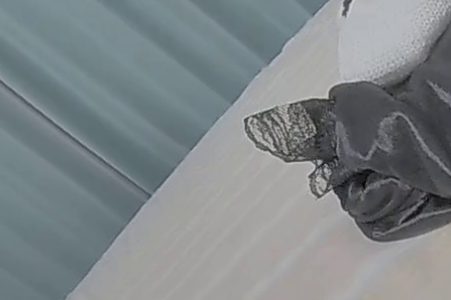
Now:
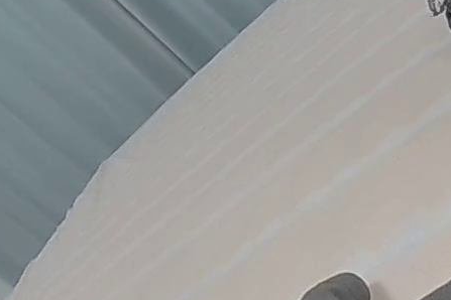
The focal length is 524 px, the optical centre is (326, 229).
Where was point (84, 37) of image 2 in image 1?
[38, 171]
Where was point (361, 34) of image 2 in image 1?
[274, 190]
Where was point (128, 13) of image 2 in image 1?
[78, 144]
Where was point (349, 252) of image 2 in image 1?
out of view
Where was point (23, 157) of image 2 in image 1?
out of view
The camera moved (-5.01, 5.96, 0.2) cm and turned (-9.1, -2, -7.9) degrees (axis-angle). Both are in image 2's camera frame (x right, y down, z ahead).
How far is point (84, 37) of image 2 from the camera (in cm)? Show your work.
Match in image 1: (38, 171)
Lens distortion: too large to triangulate
Estimated depth ~ 155.1 cm
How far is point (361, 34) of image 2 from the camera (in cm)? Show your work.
Match in image 1: (274, 190)
Lens distortion: too large to triangulate
Estimated depth ~ 43.9 cm
